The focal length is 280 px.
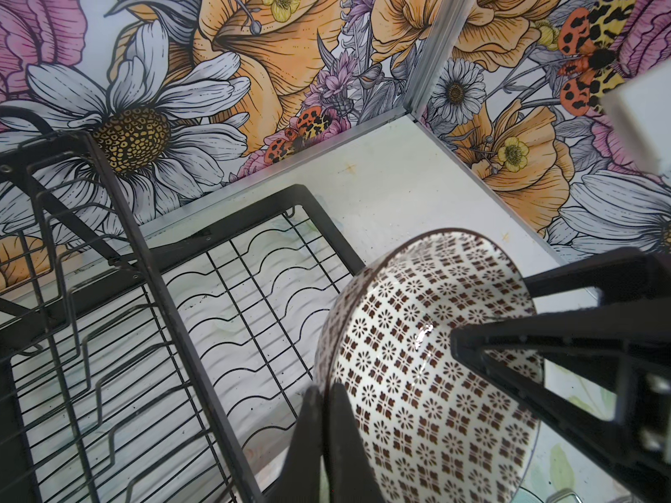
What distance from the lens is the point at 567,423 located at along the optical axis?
118 millimetres

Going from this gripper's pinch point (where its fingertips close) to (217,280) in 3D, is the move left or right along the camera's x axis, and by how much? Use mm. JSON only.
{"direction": "left", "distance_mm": 161}

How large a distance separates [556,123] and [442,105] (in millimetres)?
226

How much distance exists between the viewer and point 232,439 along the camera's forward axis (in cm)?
13.4

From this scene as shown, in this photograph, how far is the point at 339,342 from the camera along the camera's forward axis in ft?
0.299

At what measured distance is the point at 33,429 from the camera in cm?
30.0

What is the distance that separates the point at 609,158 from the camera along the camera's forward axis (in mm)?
450

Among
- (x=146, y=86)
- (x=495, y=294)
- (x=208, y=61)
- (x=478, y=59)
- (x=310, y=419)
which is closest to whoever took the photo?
(x=310, y=419)

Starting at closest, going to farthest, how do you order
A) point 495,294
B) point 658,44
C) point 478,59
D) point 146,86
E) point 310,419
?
point 310,419 → point 495,294 → point 146,86 → point 658,44 → point 478,59

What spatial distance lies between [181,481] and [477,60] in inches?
29.62

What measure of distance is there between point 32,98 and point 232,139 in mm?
224

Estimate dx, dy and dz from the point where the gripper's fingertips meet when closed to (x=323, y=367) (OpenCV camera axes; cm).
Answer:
(0.0, -1.1, 0.2)

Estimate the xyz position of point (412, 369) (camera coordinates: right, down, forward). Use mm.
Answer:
(41, 59, 155)

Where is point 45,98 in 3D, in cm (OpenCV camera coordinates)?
(-28.4, -14.0, 26.1)

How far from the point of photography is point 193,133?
1.272ft

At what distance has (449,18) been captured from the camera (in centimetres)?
51.2

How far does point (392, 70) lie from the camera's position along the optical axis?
0.559m

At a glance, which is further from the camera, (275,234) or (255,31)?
(275,234)

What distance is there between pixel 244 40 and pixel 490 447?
42.9 cm

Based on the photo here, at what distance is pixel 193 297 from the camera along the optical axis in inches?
14.82

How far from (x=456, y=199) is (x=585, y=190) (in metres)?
0.203

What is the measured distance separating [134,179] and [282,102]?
24.2cm

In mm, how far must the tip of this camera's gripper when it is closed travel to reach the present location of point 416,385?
77

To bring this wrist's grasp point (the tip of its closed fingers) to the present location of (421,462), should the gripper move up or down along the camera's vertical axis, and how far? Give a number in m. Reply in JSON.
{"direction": "down", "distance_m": 0.045}

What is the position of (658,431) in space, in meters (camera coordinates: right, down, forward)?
(0.109, 0.057, 0.102)

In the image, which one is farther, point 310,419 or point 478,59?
point 478,59

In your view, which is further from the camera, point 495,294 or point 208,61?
point 208,61
